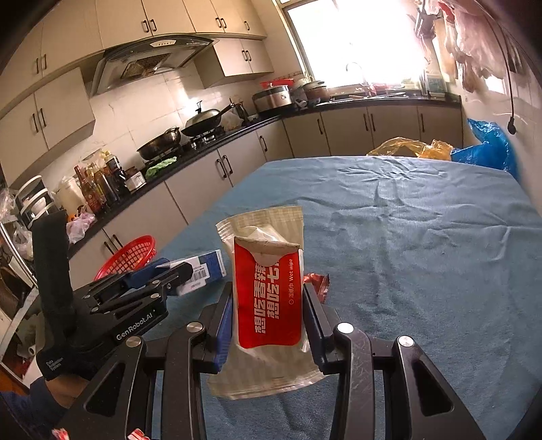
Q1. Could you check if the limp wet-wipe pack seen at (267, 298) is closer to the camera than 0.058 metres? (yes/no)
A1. No

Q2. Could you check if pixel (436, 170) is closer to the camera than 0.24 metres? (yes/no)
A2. No

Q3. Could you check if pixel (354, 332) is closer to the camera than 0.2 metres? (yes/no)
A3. Yes

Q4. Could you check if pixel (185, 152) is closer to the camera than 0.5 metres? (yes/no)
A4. No

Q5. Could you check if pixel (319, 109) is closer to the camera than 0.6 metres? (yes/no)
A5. No

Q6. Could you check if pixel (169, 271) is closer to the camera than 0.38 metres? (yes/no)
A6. Yes

